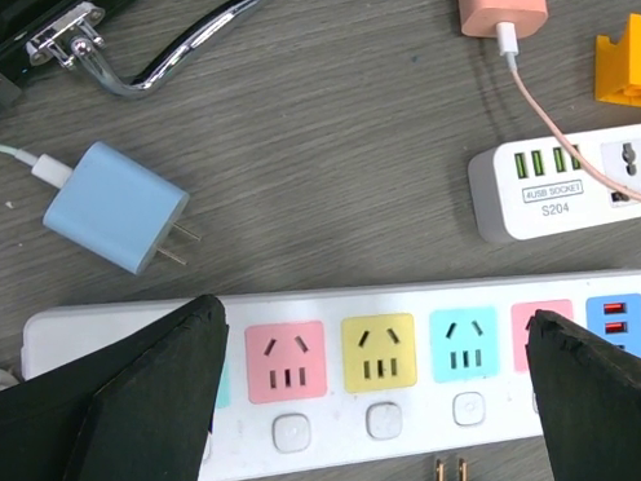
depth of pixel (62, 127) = 27 cm.
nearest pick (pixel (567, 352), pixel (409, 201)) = Pixel (567, 352).
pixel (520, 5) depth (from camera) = 27 cm.
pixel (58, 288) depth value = 26 cm.
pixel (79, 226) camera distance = 24 cm.
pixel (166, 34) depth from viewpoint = 28 cm.
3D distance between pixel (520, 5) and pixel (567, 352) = 22 cm.
